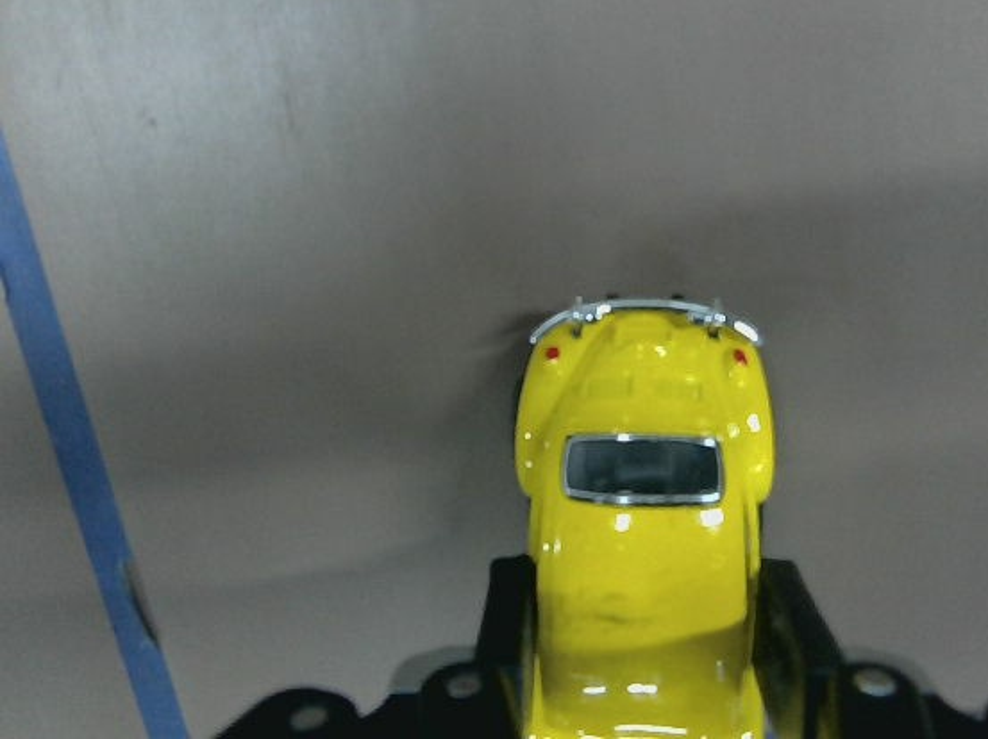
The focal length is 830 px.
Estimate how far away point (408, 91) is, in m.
0.159
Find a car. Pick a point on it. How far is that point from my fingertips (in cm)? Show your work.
Where the fingertips would meet: pixel (640, 609), depth ~ 16.0 cm
Car: pixel (645, 425), depth ~ 13.5 cm
Ahead = object depth - fingertip depth = 13.5 - 16.0 = -2.5 cm
Right of the fingertips ~ -0.1 cm
Down from the fingertips ~ -3.9 cm
Straight-line distance = sqrt(ahead**2 + right**2 + down**2) = sqrt((-2.5)**2 + (-0.1)**2 + (-3.9)**2) = 4.6 cm
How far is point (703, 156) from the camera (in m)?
0.158
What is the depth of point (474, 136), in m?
0.160
